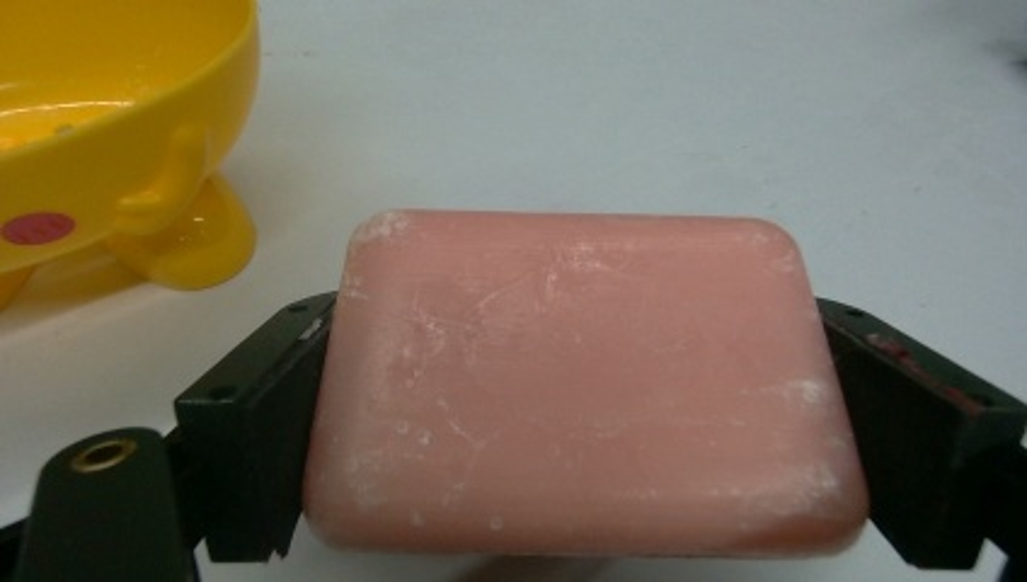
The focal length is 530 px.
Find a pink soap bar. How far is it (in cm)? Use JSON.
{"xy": [582, 406], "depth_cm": 7.2}
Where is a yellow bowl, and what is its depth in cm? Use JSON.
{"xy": [129, 71], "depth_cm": 12.9}
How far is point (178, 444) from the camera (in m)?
0.064
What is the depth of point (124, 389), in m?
0.120
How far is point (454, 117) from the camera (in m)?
0.175
